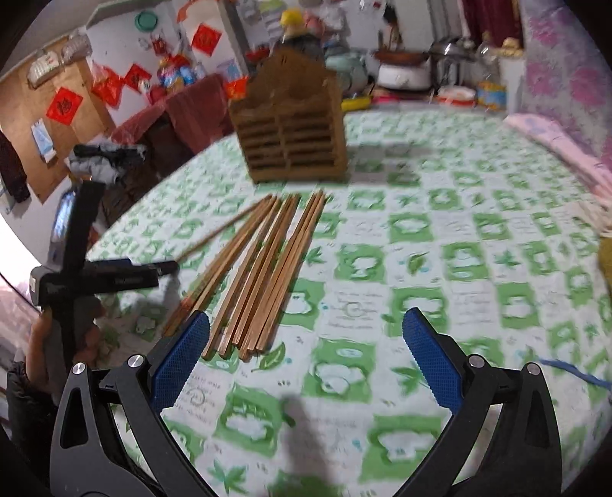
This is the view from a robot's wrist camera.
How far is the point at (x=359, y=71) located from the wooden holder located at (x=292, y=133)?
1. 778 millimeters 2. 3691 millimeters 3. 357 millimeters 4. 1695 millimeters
1. 778 millimeters
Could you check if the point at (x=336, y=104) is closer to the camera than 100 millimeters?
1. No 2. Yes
1. No
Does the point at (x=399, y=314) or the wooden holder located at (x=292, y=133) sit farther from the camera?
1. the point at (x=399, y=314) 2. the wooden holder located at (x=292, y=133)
2. the wooden holder located at (x=292, y=133)
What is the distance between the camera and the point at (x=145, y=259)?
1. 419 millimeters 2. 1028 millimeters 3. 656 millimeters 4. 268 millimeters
4. 268 millimeters
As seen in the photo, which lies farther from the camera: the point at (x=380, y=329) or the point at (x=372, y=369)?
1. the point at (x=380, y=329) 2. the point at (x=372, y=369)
1. the point at (x=380, y=329)
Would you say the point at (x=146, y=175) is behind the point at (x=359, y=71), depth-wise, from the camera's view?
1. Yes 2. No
1. Yes
